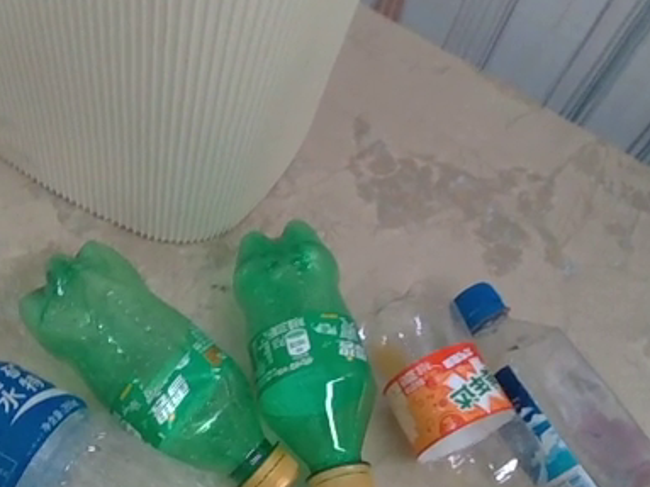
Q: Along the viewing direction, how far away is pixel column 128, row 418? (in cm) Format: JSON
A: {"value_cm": 30.4}
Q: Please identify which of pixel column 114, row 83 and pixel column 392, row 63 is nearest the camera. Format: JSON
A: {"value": "pixel column 114, row 83"}
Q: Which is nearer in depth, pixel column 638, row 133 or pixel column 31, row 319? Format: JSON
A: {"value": "pixel column 31, row 319"}
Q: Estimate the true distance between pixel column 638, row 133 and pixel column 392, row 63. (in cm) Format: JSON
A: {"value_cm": 25.7}
